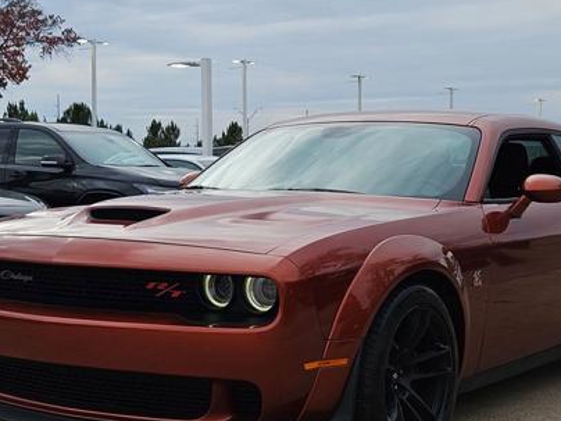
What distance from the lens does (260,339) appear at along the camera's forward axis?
3293 millimetres

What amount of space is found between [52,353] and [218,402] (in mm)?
592

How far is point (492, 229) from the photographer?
4.35 meters

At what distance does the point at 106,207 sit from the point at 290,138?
4.36 ft

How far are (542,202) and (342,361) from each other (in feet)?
4.72

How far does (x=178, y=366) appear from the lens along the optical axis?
3.37 m

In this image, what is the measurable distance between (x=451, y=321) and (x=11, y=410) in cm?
164

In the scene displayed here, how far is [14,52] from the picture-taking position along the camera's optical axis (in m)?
45.4

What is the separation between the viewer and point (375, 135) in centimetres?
488

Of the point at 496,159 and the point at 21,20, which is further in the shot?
the point at 21,20

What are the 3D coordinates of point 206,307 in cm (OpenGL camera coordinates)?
(-24, -31, -342)

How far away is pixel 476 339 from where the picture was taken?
4199 mm

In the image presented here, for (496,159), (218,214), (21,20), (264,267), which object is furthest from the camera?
(21,20)

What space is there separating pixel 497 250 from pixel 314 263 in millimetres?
1211

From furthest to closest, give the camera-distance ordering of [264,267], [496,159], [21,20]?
1. [21,20]
2. [496,159]
3. [264,267]

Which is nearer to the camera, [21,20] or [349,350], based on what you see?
[349,350]

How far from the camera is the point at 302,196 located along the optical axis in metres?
4.41

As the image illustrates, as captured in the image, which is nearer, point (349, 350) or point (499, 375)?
point (349, 350)

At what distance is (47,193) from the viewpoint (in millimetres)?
12459

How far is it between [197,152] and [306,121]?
2346 cm

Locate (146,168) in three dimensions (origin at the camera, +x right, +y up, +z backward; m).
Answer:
(-1.56, 0.48, -12.51)

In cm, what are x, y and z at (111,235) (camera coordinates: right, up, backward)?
(-58, -9, -369)

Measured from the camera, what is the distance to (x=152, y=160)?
522 inches
